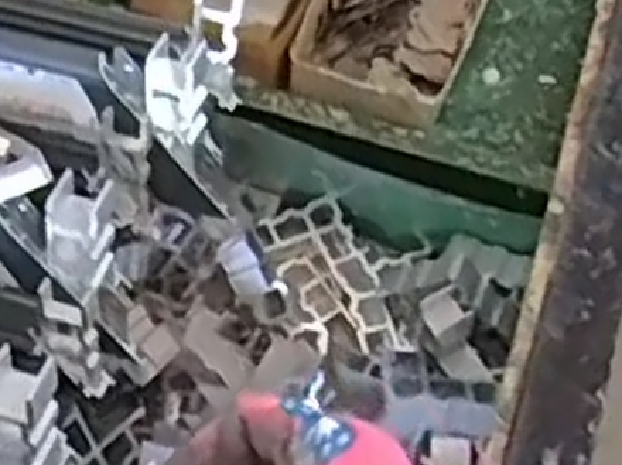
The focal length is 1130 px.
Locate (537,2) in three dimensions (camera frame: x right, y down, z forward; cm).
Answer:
(17.3, -17.7, 87.2)

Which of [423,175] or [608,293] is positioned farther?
[423,175]

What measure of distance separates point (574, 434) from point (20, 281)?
0.824ft

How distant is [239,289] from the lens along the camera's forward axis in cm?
70.9

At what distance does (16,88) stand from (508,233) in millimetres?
312

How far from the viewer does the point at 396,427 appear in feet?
2.17

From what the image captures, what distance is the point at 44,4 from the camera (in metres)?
0.58

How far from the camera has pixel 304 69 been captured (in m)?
0.77

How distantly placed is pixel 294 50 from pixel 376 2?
0.09 metres

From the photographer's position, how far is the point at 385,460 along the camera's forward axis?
0.41 metres

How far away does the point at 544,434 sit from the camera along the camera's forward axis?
0.51m

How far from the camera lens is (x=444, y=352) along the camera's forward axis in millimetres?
685

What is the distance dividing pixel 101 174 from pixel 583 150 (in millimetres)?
246

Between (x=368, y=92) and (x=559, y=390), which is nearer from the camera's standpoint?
(x=559, y=390)

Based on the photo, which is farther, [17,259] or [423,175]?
[423,175]

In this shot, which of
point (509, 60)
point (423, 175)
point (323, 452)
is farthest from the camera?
point (509, 60)

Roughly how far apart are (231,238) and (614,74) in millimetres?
236

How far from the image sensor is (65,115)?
1.744 feet

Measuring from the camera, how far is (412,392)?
0.65 meters

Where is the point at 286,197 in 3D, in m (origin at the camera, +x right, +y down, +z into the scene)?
(-0.017, -0.024, 0.758)

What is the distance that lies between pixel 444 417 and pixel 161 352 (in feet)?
0.53

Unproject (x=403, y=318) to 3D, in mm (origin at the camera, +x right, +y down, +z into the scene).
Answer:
(57, 53, 724)

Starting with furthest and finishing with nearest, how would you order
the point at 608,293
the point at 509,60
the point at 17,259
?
the point at 509,60, the point at 608,293, the point at 17,259
